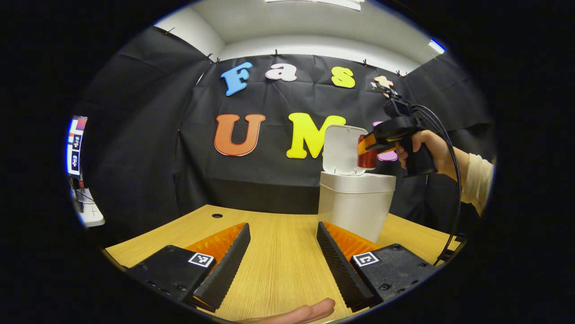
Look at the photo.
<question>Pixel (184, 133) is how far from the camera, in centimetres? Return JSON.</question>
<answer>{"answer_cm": 71.9}</answer>
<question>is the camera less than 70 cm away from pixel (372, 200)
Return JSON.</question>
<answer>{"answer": true}</answer>
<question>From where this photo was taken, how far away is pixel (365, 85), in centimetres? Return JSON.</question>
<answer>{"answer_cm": 82.8}</answer>
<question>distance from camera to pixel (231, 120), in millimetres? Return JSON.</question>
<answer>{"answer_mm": 802}</answer>
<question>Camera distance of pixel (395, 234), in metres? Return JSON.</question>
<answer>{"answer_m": 0.367}</answer>
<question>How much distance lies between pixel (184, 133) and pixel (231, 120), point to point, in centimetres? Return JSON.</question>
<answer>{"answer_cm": 32.3}</answer>
